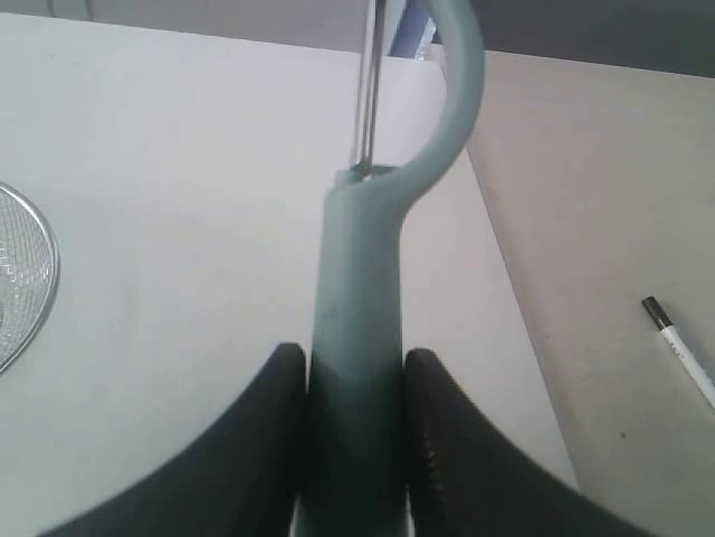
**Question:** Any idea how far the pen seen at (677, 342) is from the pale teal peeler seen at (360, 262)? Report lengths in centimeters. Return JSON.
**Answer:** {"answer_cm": 53.8}

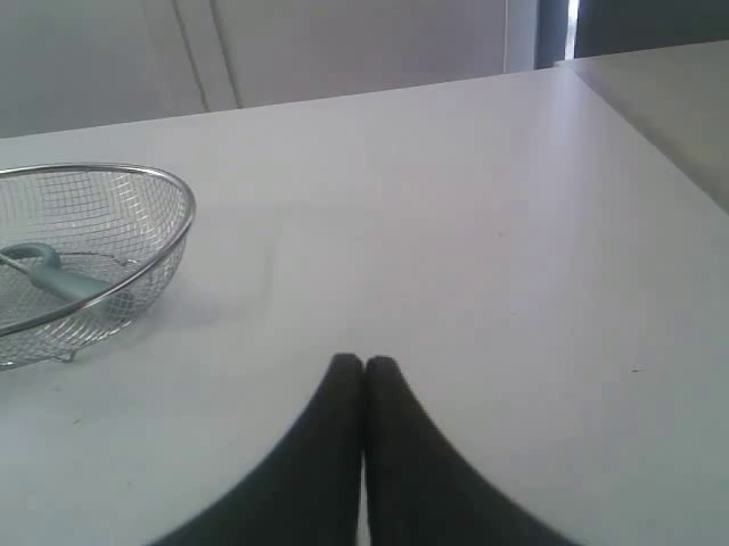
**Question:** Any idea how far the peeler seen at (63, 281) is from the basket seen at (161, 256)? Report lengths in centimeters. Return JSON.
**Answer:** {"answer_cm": 10.9}

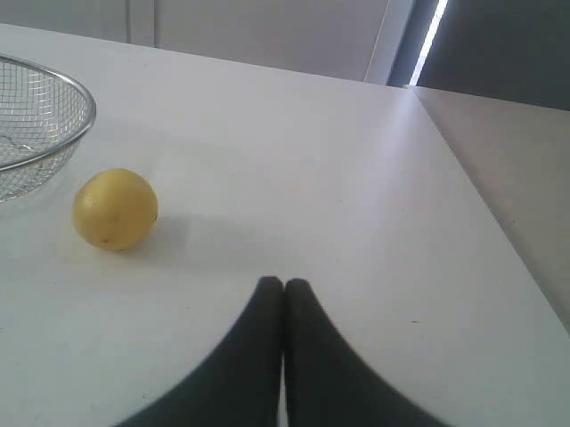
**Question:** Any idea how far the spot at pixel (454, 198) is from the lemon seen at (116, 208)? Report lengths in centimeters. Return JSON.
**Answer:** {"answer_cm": 35.2}

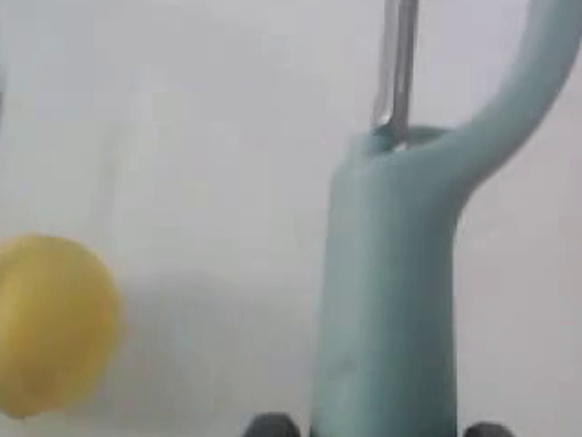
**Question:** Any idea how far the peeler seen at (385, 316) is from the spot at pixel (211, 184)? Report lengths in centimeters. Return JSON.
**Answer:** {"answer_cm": 31.5}

